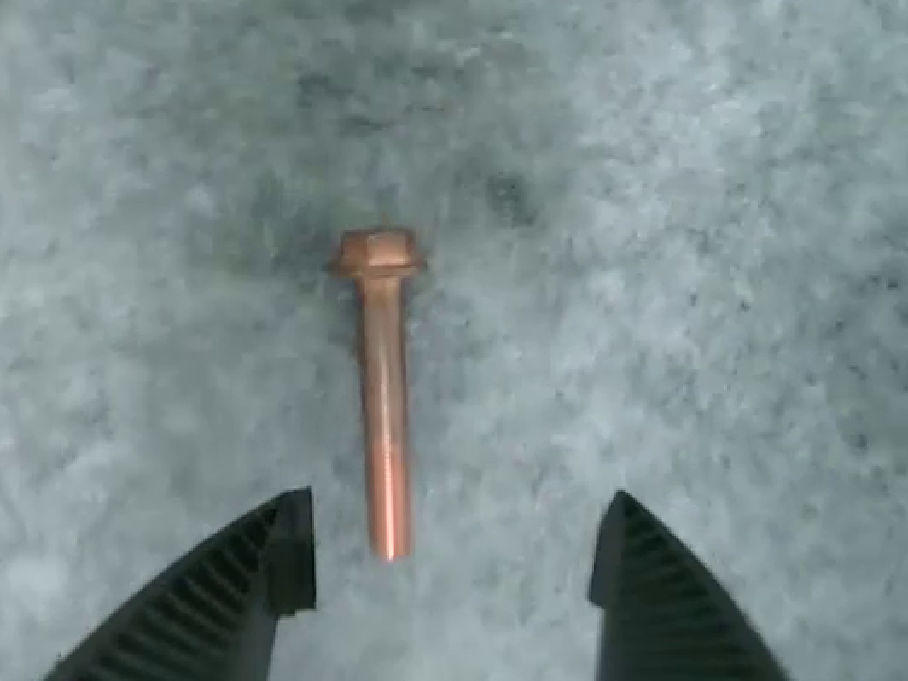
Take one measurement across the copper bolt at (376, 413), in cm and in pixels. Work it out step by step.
True span ≈ 7.5 cm
Endpoints: (376, 229), (376, 552)
Apparent span = 552 − 229 = 323 px
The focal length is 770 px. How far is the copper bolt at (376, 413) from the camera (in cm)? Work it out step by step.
Distance = focal length × true span / apparent span = 770 × 7.5 / 323 = 17.9 cm
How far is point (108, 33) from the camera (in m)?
0.16
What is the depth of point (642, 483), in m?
0.19
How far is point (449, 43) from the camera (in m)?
0.17
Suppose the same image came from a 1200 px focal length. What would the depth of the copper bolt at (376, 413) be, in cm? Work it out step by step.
Distance = focal length × true span / apparent span = 1200 × 7.5 / 323 = 27.9 cm
